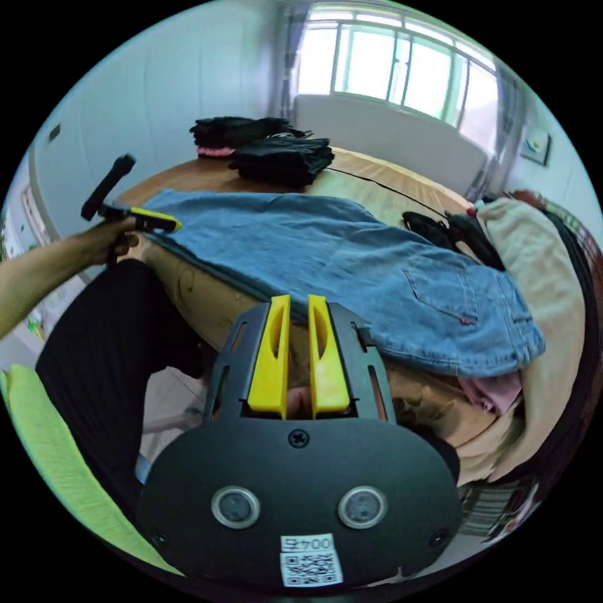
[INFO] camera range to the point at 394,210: 55.6 cm
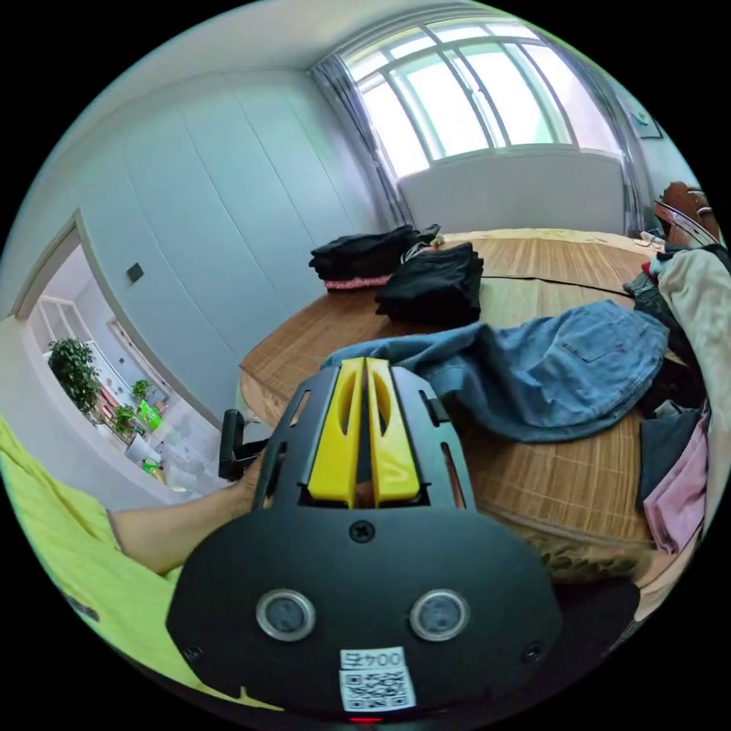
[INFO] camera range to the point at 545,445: 28.3 cm
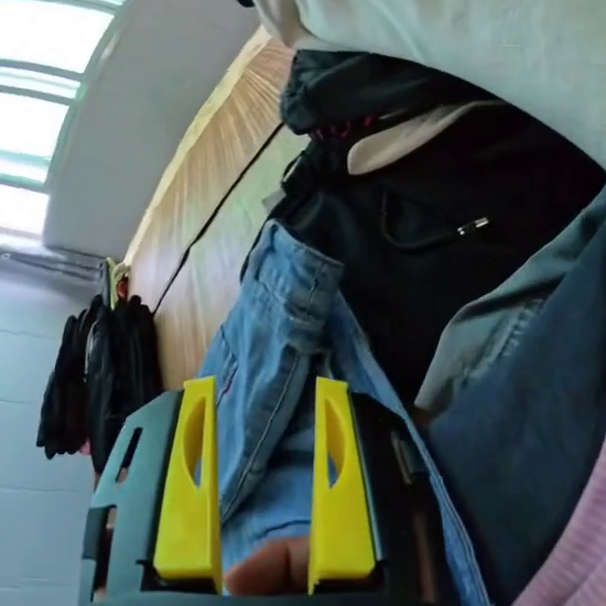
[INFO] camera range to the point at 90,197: 205.7 cm
